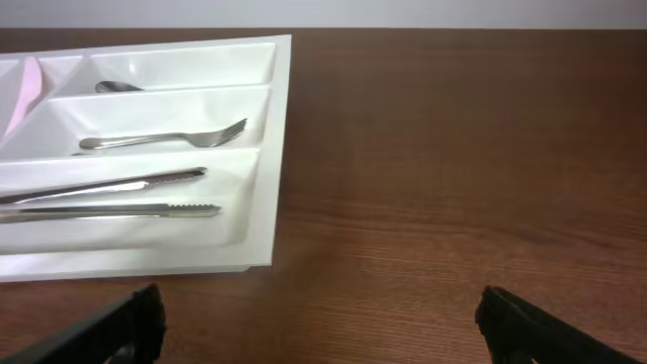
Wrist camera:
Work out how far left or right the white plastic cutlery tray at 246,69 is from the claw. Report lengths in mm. 102 millimetres to the left
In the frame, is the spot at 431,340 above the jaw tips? no
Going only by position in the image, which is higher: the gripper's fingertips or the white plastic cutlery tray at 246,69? the white plastic cutlery tray at 246,69
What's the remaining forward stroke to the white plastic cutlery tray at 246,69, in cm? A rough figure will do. 39 centimetres
